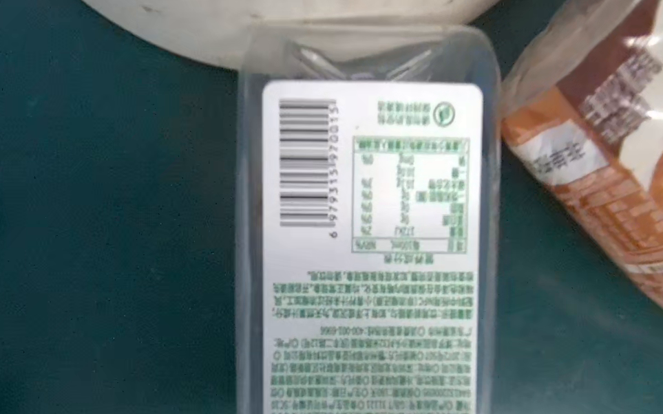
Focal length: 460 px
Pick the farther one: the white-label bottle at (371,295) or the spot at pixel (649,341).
the spot at pixel (649,341)
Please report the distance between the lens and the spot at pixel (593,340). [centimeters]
15.0 centimeters
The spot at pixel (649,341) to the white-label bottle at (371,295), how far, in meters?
0.108 meters
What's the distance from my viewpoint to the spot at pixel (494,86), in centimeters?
12.1 centimeters
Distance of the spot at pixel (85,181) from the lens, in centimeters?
15.2 centimeters
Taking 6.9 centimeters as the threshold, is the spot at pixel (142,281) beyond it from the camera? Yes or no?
yes
